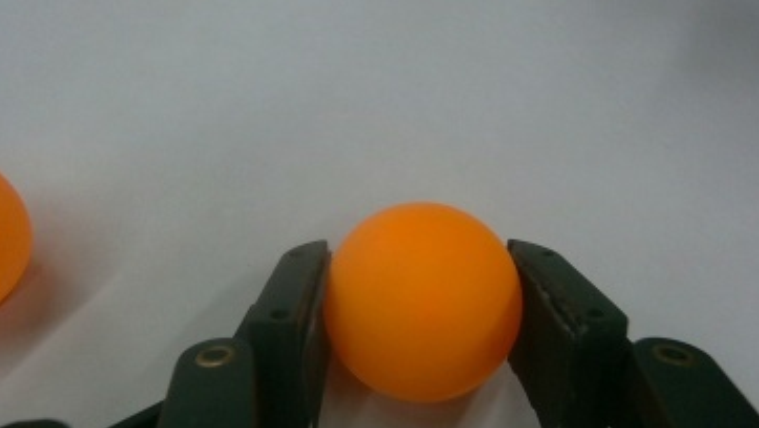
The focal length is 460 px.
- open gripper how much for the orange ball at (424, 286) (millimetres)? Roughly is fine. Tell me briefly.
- Best guess: 34 millimeters.
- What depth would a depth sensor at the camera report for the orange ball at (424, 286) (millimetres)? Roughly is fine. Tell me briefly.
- That's 69 millimeters.
